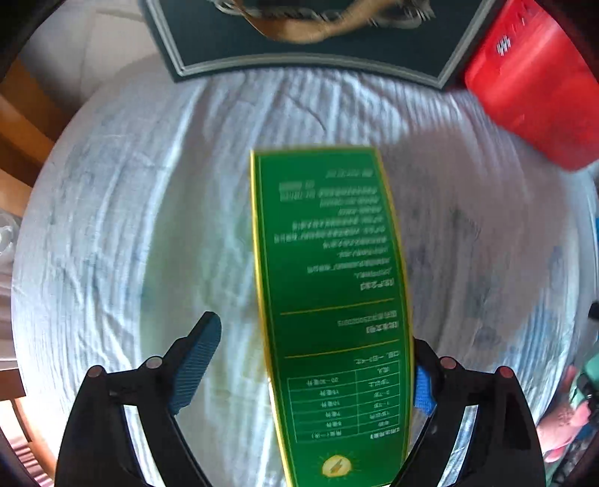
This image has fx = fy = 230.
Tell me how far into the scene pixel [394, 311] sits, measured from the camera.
That's 8.6 centimeters.
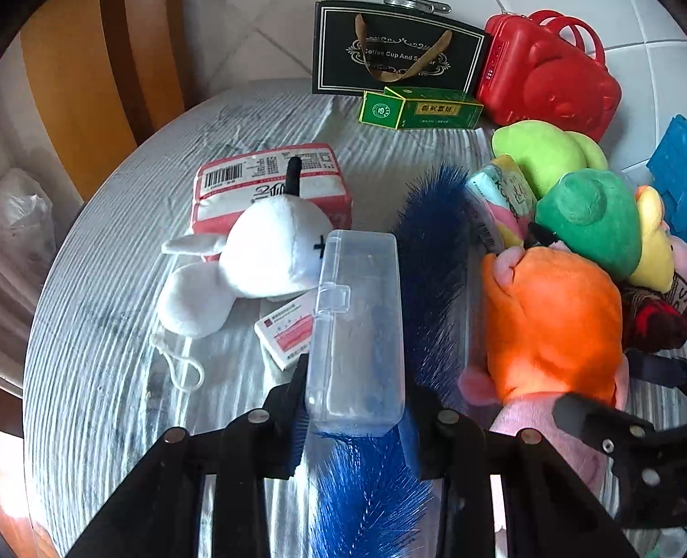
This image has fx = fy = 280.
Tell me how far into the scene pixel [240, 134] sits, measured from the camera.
That's 33.6 centimeters.
